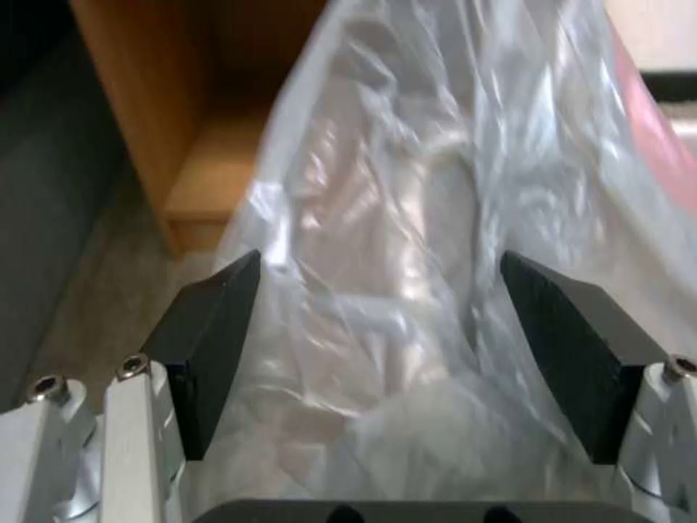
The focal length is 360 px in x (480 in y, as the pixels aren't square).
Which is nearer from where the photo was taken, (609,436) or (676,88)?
(609,436)

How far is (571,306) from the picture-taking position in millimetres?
98

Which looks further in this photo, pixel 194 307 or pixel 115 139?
pixel 115 139

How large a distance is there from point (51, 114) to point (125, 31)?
5.81 inches

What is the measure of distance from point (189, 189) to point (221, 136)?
0.09 meters

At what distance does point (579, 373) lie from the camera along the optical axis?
0.312 ft

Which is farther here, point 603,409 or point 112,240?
point 112,240

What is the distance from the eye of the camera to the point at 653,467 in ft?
0.25

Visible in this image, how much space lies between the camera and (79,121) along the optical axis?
462 millimetres

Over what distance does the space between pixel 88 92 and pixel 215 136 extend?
0.551ft

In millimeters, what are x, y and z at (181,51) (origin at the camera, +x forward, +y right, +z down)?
(471, -223, -213)

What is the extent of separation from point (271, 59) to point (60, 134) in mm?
322

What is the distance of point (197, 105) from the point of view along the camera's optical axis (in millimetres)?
519

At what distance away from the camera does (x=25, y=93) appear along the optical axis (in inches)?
14.90

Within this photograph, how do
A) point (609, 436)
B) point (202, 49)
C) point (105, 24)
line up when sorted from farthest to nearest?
point (202, 49) → point (105, 24) → point (609, 436)

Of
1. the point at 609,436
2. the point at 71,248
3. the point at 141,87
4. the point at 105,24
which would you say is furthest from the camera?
the point at 71,248

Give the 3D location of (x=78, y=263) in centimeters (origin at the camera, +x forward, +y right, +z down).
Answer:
(46.3, -35.7, 0.0)

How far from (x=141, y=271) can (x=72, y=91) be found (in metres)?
0.19

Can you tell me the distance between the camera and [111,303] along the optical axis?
438mm

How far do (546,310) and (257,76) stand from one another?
58.4 cm

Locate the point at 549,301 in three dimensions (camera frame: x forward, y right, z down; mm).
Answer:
(107, 61, 9)

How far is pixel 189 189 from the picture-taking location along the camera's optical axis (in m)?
0.46

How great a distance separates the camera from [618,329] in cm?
9.0
